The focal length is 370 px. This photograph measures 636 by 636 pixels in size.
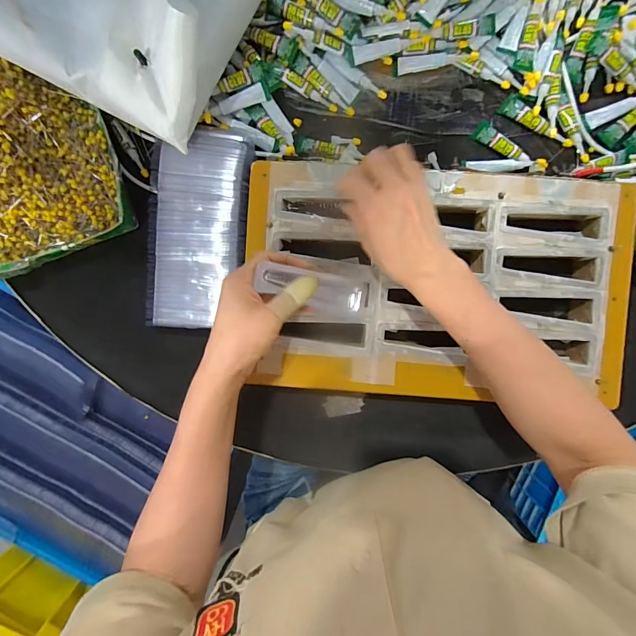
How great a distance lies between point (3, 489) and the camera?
55.5 centimetres

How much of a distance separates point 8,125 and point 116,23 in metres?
0.17

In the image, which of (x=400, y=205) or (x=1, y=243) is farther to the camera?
(x=1, y=243)

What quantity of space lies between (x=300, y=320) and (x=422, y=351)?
0.13 m

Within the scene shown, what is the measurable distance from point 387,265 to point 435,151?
0.16 meters

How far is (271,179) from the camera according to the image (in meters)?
0.36

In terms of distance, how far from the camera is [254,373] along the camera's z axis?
1.219 ft

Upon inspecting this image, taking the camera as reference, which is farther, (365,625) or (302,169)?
(302,169)

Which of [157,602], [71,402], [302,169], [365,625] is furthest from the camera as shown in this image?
[71,402]

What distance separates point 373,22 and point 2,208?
420mm

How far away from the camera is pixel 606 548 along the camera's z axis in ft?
0.79

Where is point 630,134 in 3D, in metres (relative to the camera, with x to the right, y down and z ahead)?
(0.326, -0.193, 0.382)

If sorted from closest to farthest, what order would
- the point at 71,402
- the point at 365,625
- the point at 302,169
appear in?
the point at 365,625 < the point at 302,169 < the point at 71,402

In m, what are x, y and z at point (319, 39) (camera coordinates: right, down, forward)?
(0.001, -0.280, 0.356)

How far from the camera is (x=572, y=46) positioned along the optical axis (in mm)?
371

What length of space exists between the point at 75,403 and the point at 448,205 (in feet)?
1.90

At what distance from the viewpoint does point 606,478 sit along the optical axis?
0.872ft

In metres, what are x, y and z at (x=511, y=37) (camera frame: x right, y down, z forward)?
(0.192, -0.279, 0.356)

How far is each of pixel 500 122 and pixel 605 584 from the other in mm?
394

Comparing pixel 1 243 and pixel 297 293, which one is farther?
pixel 1 243

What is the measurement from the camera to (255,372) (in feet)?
1.22

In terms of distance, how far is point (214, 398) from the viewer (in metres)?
0.29

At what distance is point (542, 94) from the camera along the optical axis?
0.37 m
